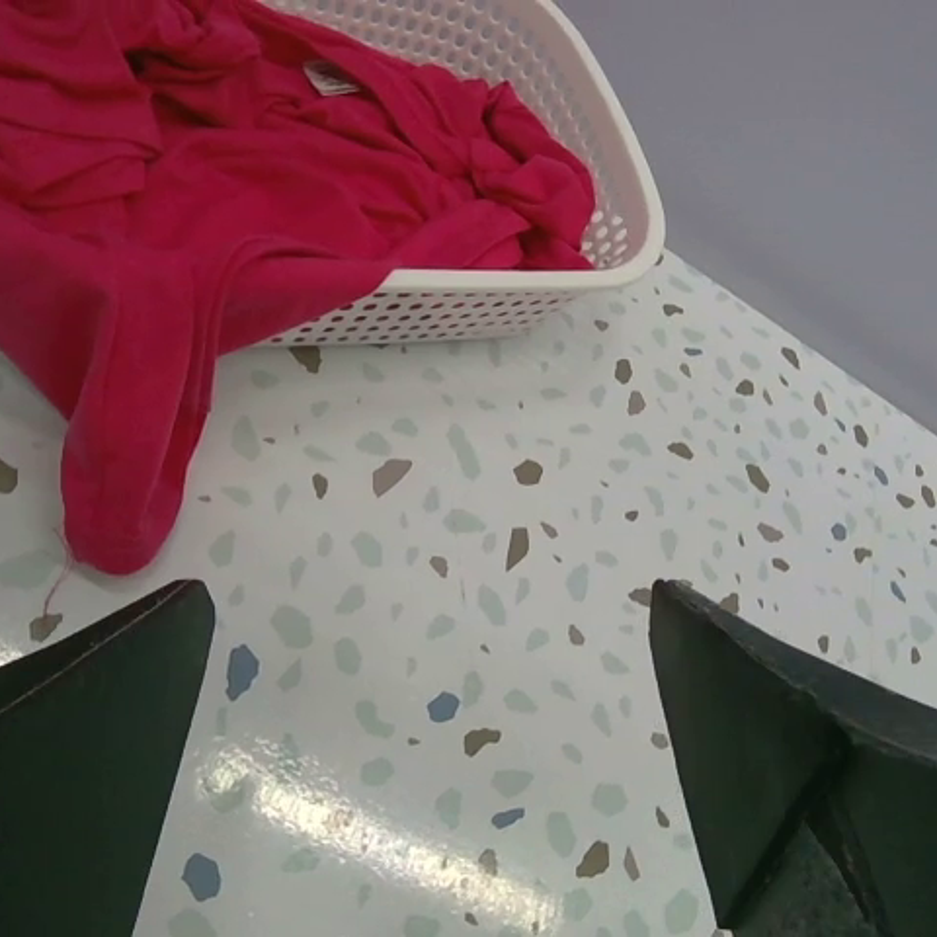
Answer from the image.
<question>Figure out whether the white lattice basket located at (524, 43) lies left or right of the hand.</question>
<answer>right</answer>
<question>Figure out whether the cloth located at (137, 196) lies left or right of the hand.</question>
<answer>left</answer>
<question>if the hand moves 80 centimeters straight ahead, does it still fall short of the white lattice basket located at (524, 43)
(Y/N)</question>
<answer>N</answer>
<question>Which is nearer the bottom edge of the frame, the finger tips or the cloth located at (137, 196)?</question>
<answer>the finger tips</answer>
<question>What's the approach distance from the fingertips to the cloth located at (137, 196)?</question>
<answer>25.7 centimeters</answer>
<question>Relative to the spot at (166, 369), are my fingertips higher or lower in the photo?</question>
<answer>lower</answer>
